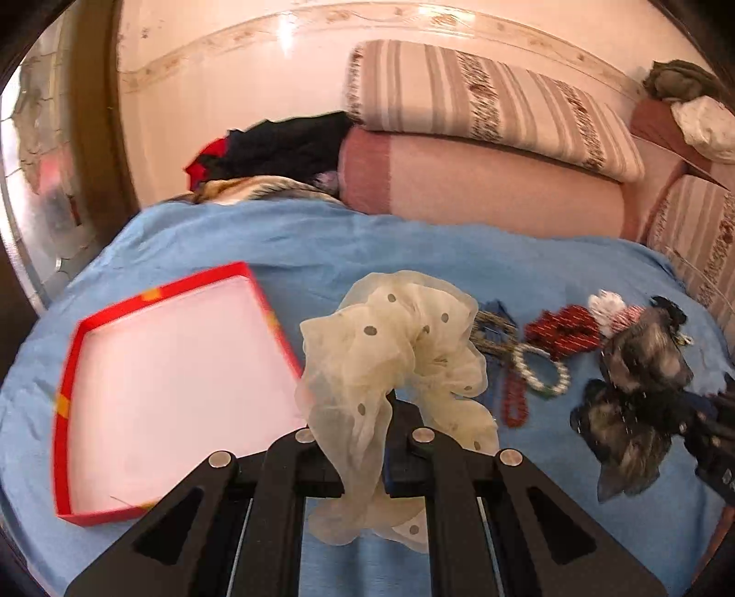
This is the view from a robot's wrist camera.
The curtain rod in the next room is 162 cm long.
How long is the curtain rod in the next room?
162 cm long
what depth is the point at (394, 340) at
In centimetres, please.
9.8 cm
What's the depth of pixel (403, 259) in this frame? In centimetres, please.
39.0 cm
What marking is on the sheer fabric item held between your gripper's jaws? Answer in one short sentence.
It has dark polka dots.
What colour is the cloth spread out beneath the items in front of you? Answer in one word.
Blue
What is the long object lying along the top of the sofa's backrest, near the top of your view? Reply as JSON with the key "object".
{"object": "cushion"}
